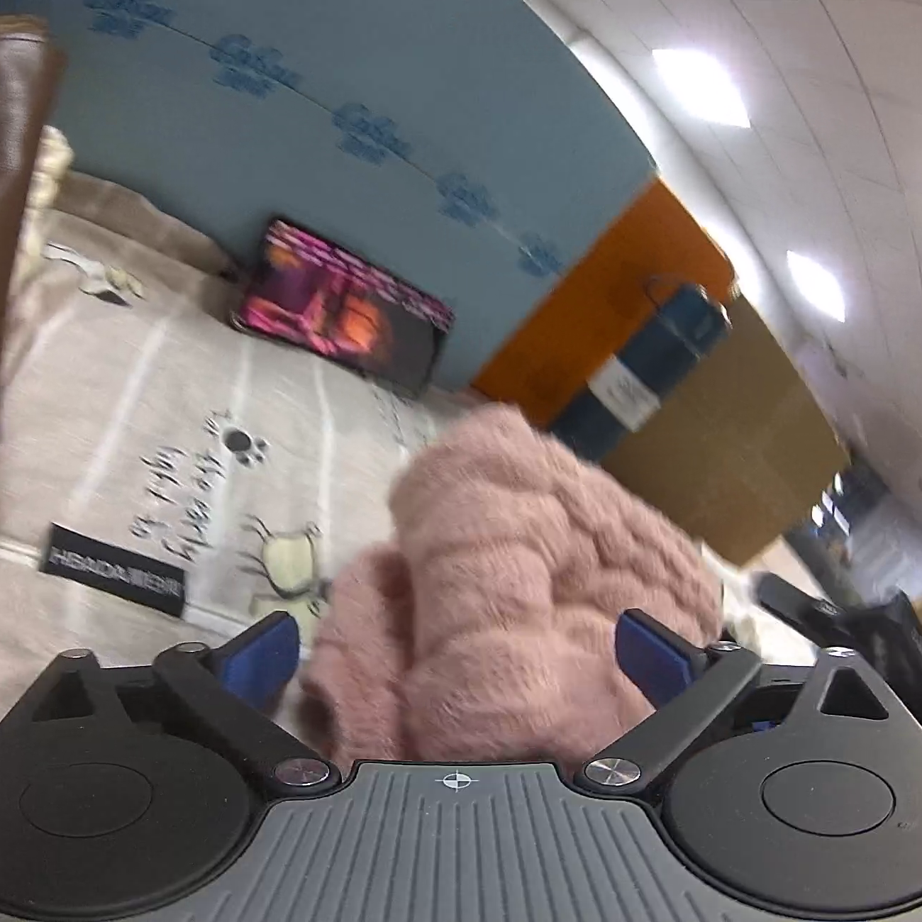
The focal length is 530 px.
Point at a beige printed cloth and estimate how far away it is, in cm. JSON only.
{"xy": [125, 426], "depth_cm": 16.2}
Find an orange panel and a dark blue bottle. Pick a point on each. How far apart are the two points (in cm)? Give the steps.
Orange panel: at (600, 313), depth ≈ 46.8 cm
Dark blue bottle: at (642, 369), depth ≈ 45.3 cm
Offset across the image ≈ 6.6 cm
Depth offset = 46.8 − 45.3 = 1.5 cm
Total distance = √(offset across the image² + depth offset²) = √(6.6² + 1.5²) = 6.8 cm
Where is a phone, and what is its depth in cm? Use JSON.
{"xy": [345, 306], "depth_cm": 32.0}
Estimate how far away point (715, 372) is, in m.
0.560
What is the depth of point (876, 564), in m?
4.577
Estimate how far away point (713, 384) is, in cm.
57.0
